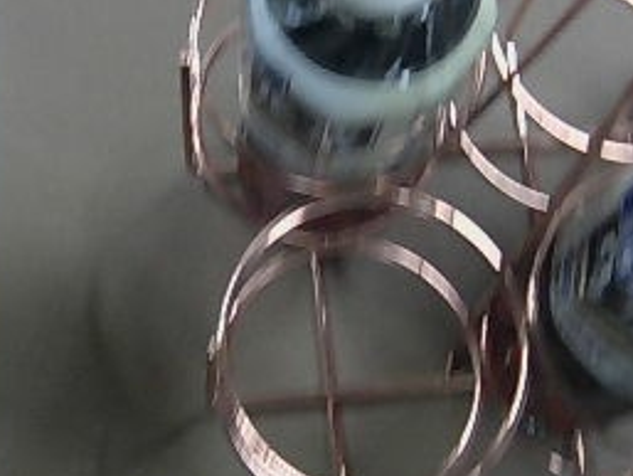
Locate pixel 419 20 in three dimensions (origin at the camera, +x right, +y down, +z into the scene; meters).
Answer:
(0.023, -0.049, 0.260)

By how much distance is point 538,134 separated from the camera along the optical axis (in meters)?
0.457

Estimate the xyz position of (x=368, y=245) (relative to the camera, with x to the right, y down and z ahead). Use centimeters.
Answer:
(1.9, 0.3, 43.7)

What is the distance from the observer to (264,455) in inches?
16.24

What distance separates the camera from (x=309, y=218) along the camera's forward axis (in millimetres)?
371

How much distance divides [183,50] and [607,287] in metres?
0.217

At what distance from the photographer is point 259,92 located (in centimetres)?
29.1

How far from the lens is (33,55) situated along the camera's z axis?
445mm

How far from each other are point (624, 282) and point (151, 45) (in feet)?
0.763

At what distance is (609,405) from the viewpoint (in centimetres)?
34.7

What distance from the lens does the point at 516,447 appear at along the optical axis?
0.424 m

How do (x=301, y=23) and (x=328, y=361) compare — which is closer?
(x=301, y=23)

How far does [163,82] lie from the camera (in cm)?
44.7

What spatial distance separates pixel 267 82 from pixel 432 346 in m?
0.178

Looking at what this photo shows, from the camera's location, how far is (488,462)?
1.372ft

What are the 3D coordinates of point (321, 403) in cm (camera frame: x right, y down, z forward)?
(0.2, 6.0, 42.0)

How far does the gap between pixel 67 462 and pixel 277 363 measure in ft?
0.274

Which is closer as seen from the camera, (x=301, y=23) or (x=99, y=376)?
(x=301, y=23)

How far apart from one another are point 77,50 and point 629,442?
0.843 feet

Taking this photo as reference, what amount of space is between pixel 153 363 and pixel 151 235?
0.160 ft
